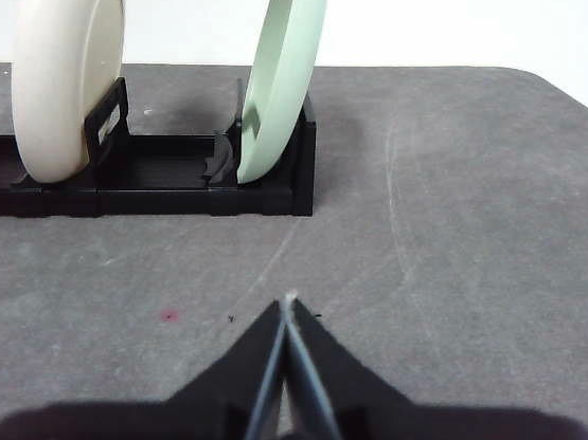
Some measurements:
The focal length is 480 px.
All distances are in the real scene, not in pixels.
Pixel <42, 324> is how far from pixel <304, 173>? Tell me briefly.
The distance from pixel <304, 173> to pixel <42, 324> is 20.7 cm.
quick q: pixel <315, 401> farther from cam than pixel <370, 234>?
Nope
Distance of pixel <350, 176> from the lens? Tell me briefly.
The camera is separated from pixel <350, 176> by 45.2 cm.
i need the depth for pixel <42, 324>
Tell me briefly.
Pixel <42, 324> lies at roughly 28.4 cm from the camera.
what depth is pixel <132, 162> at
Answer in a sentence.
Seen from the camera, pixel <132, 162> lies at a depth of 44.8 cm.
